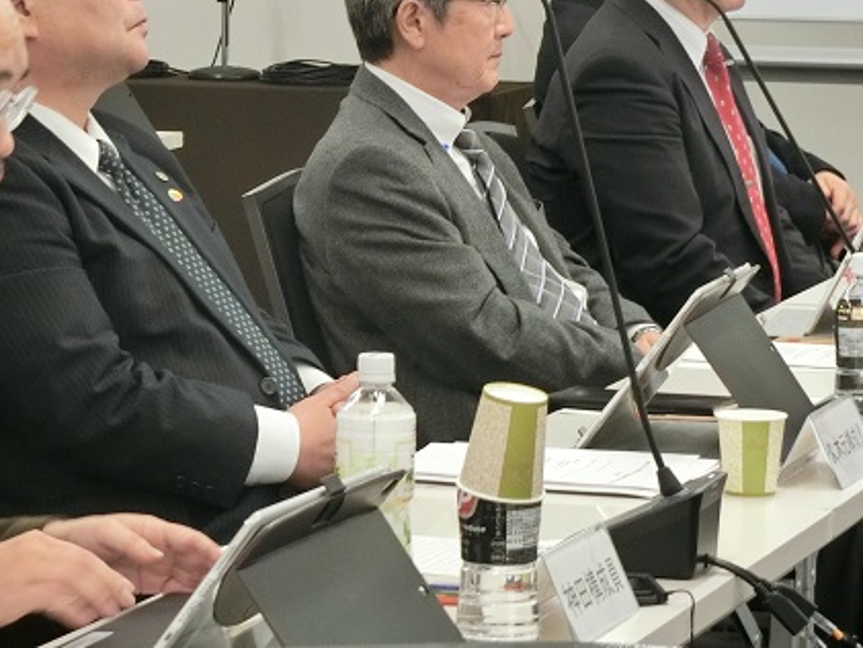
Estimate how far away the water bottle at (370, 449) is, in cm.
405.6
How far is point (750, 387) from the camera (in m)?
4.847
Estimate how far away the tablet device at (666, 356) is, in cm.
495.6
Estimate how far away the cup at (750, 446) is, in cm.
458.0
